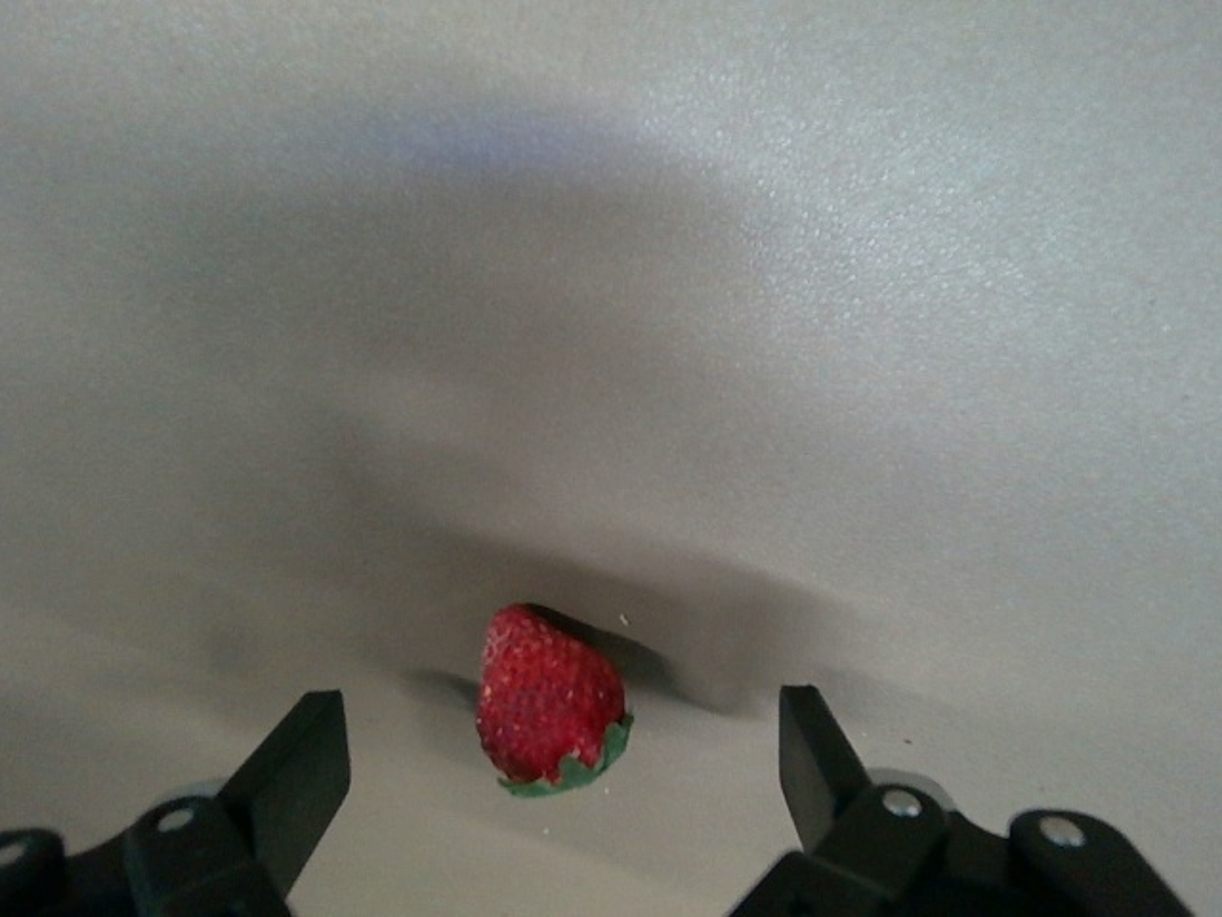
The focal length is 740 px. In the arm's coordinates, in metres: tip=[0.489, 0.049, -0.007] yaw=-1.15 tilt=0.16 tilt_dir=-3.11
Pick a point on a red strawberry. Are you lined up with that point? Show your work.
Red strawberry: pixel (550, 719)
Spot straight below the gripper: (567, 730)
Gap right in the picture ≈ 0.001 m
Gap up in the picture ≈ 0.022 m
Picture right, in the arm's axes = (cos(yaw), sin(yaw)) = (cos(-1.15), sin(-1.15)) = (0.408, -0.913)
Picture up, in the arm's axes = (-sin(yaw), cos(yaw)) = (0.913, 0.408)
Move = gap right * picture right + gap up * picture up = 0.001 * (0.408, -0.913) + 0.022 * (0.913, 0.408) = (0.020, 0.008) m
New position = tip + move = (0.489, 0.049) + (0.020, 0.008) = (0.509, 0.057) m
Length of the move = sqrt(0.020^2 + 0.008^2) = 0.022 m
Lined up (within 0.02 m)? 0.022 >= 0.02, so no
